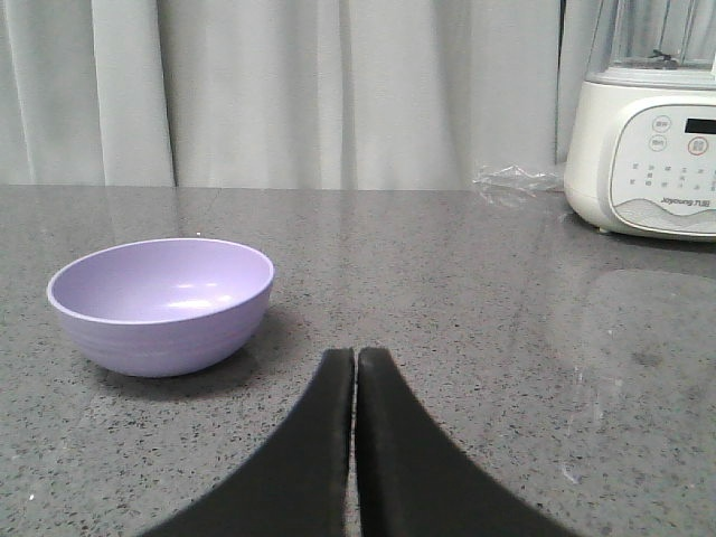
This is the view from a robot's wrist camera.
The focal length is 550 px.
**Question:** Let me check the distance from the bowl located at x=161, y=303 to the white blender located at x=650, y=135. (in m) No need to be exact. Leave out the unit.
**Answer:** 0.49

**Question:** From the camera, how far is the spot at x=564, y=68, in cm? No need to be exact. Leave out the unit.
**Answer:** 77

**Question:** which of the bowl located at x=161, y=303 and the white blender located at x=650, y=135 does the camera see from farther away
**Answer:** white blender

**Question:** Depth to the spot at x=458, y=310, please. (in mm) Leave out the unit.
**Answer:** 448

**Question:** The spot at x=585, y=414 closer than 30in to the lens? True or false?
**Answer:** True

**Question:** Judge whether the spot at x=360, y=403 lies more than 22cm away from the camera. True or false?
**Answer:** False

